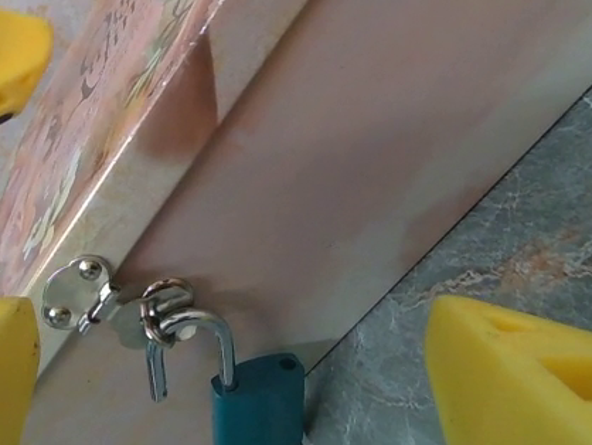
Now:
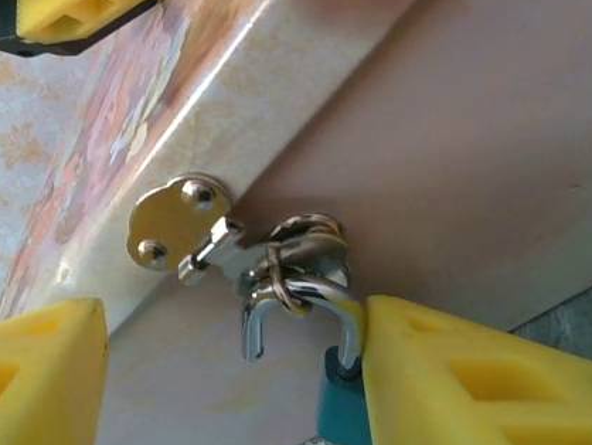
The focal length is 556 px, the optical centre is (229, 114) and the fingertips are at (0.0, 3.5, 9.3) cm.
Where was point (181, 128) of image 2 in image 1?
[77, 226]
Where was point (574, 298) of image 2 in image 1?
[365, 316]
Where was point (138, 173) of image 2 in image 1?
[48, 260]
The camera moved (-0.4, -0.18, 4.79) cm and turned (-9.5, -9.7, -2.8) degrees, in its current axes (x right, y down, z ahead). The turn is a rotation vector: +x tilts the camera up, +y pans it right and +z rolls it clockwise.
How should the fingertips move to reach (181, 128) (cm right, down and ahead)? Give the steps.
Match in image 1: (77, 226)
Lens distortion: small
Without the rotation = (77, 226) rotated by (9.5, 9.7, 2.8) degrees = (174, 125)
Shift in x = 174 − 181 = -7 px, too small to triangulate
Depth by eye ≈ 7.4 cm
Right of the camera = (x − centre x) × depth / focal length = (181 − 229) × 7.4 / 556 = -0.6 cm
Down from the camera = (y − centre y) × depth / focal length = (128 − 114) × 7.4 / 556 = 0.2 cm
From the fingertips = (right, down, depth) − fingertips = (-0.6, 0.2, 7.4) − (0.0, 3.5, 9.3) = (-0.6, -3.3, -1.9) cm
Would closing now pinch that exact spot? no
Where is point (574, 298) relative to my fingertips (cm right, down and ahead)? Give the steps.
Match in image 1: (365, 316)
Lens distortion: small
Without the rotation = (365, 316) rotated by (9.5, 9.7, 2.8) degrees = (453, 233)
Shift in x = 453 − 574 = -121 px
Pixels from centre = 453 − 229 = 224 px
Depth = (focal length × move right − pixels from centre × move ahead) / shift = (556 × (-0.4) − 224 × 4.79) / (-121) = (-222.4 − 1072.96) / (-121) = -1295.36 / (-121) = 10.7 cm
Right of the camera = (x − centre x) × depth / focal length = (574 − 229) × 10.7 / 556 = 6.6 cm
Down from the camera = (y − centre y) × depth / focal length = (298 − 114) × 10.7 / 556 = 3.5 cm
From the fingertips = (right, down, depth) − fingertips = (6.6, 3.5, 10.7) − (0.0, 3.5, 9.3) = (6.6, 0.0, 1.4) cm
Would closing now pinch that exact spot? no
